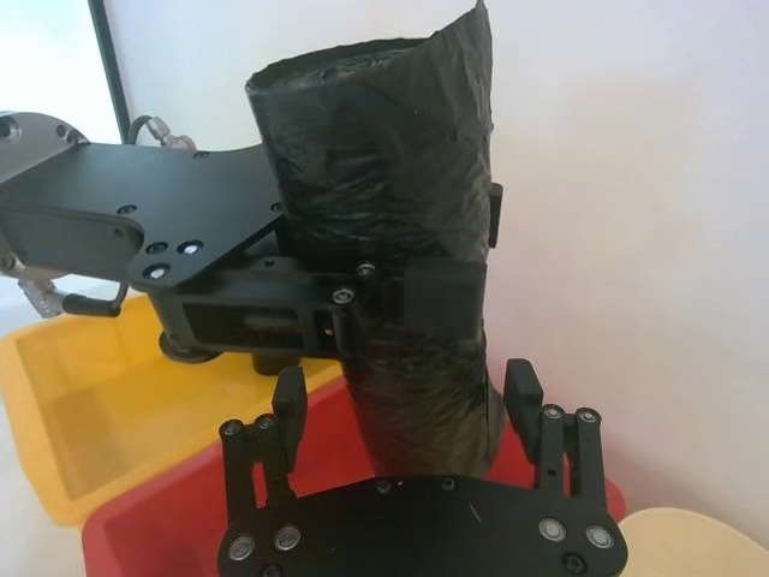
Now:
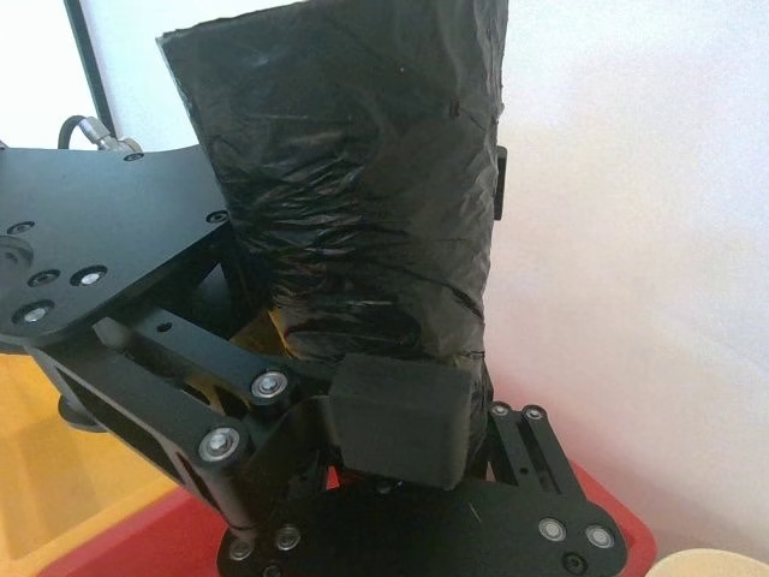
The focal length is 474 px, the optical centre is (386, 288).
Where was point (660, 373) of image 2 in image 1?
[630, 356]
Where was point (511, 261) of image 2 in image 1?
[504, 256]
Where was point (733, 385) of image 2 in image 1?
[689, 365]
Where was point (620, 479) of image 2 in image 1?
hidden
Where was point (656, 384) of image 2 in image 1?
[627, 365]
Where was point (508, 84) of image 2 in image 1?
[506, 101]
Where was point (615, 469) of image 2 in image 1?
hidden
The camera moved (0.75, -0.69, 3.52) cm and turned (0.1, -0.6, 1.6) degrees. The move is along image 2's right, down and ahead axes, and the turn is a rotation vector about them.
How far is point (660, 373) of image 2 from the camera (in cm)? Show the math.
In image 1: (630, 356)
Lens distortion: small
Without the rotation = (630, 356) rotated by (-0.1, 0.6, -1.6) degrees = (638, 350)
Shift in y = 350 - 373 = -23 px
Pixels from centre = 350 - 288 = 62 px
Depth = (focal length × move down - pixels from centre × move ahead) / shift = (474 × (-0.69) - 62 × 3.52) / (-23) = (-327.06 - 218.24) / (-23) = -545.3 / (-23) = 23.7 cm
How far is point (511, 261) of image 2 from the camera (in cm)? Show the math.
In image 1: (504, 256)
Lens distortion: small
Without the rotation = (504, 256) rotated by (-0.1, 0.6, -1.6) degrees = (508, 253)
Shift in y = 253 - 261 = -8 px, too small to triangulate
Depth by eye ≈ 28.4 cm
